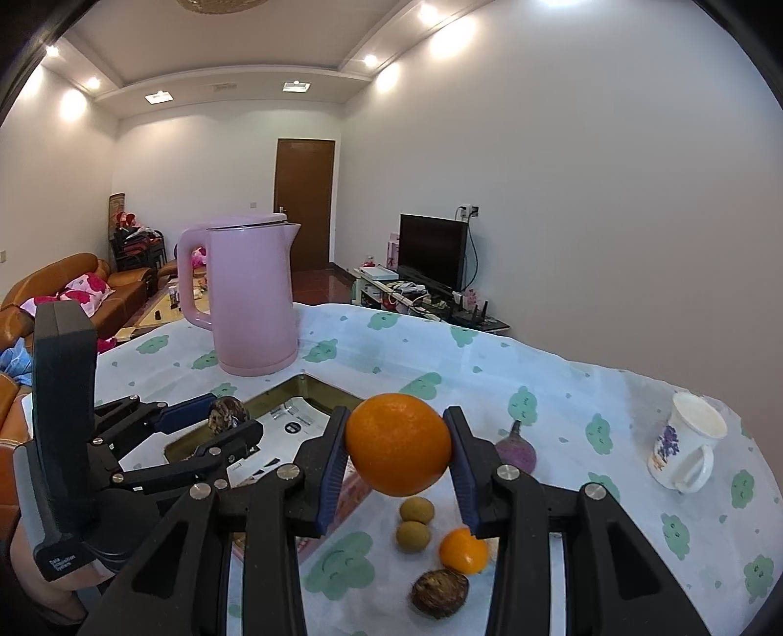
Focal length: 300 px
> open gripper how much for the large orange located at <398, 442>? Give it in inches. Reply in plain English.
Edge to edge, the large orange located at <398, 442> spans 1.4 in.
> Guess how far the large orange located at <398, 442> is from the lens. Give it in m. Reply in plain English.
From the viewpoint of this photo, the large orange located at <398, 442> is 0.092 m away.
